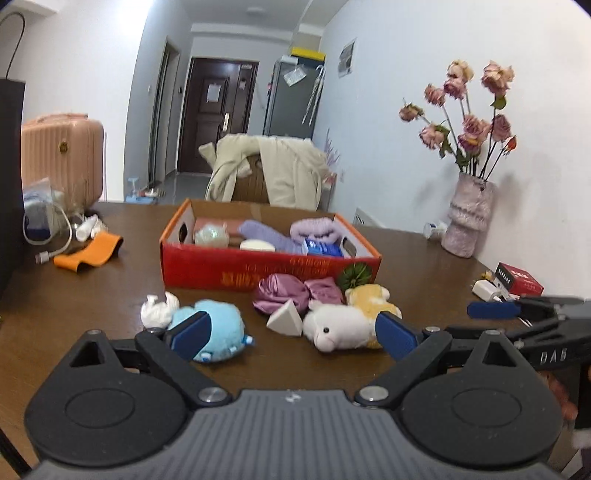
distant one of the table at column 92, row 295, point column 400, row 97: Point column 400, row 97
Euclidean the blue plush toy at column 218, row 329–the table at column 92, row 295: 207 mm
range to the blue plush toy at column 218, row 329: 264 mm
d(point column 188, row 150, point column 311, row 366): 4777 mm
depth to point column 123, row 66: 1872 mm
further back: point column 311, row 366 or point column 408, row 131: Point column 408, row 131
